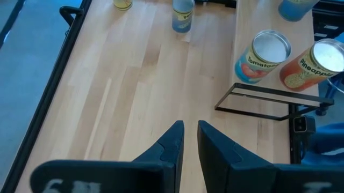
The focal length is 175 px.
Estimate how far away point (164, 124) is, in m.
0.51
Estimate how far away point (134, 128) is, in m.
0.50
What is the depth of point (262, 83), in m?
0.39
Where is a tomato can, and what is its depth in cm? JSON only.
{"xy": [263, 56], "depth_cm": 30.5}
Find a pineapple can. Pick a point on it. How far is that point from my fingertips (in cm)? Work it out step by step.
Where the fingertips would meet: at (189, 128), depth ≈ 11.0 cm
Pineapple can: at (314, 64), depth ≈ 30.7 cm
Ahead = object depth - fingertip depth = 30.7 - 11.0 = 19.7 cm
Right of the fingertips ≈ 24.2 cm
Down from the fingertips ≈ -8.0 cm
Distance = sqrt(ahead^2 + right^2 + down^2) = sqrt(19.7^2 + 24.2^2 + (-8.0)^2) = 32.2 cm
